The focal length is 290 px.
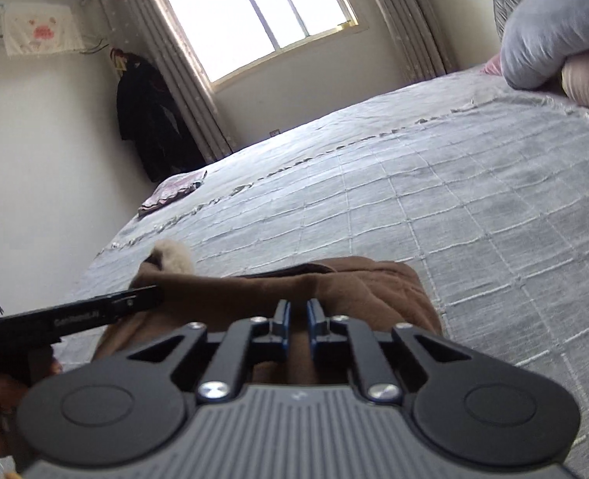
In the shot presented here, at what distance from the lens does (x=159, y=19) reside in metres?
1.603

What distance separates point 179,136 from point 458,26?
2.276 meters

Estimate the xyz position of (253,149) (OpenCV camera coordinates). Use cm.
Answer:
(-18.4, -40.2, 123.4)

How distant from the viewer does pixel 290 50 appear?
189.4cm

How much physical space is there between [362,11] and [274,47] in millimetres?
779

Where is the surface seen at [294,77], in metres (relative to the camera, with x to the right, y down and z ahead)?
(-0.005, -1.264, 1.993)

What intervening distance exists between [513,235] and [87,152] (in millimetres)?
2162

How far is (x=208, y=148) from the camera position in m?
2.154

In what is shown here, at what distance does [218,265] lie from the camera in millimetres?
430

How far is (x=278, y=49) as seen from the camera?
1.937m

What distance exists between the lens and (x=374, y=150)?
569mm

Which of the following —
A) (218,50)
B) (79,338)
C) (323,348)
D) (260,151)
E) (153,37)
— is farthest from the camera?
(218,50)

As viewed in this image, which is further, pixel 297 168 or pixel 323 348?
pixel 297 168

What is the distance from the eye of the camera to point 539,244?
195 millimetres

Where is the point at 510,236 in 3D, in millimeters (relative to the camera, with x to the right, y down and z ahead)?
(211, -4, 224)

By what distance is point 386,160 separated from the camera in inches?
19.67

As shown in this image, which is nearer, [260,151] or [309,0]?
[260,151]

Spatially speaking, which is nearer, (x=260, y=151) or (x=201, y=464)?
(x=201, y=464)

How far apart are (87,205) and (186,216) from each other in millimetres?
1240

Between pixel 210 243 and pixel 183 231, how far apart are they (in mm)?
194

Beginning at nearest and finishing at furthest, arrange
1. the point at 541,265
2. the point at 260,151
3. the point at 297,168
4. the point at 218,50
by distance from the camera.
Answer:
1. the point at 541,265
2. the point at 297,168
3. the point at 260,151
4. the point at 218,50

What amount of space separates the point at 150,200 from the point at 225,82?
1.420 meters

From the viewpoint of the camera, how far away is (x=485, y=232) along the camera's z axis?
24.5 cm
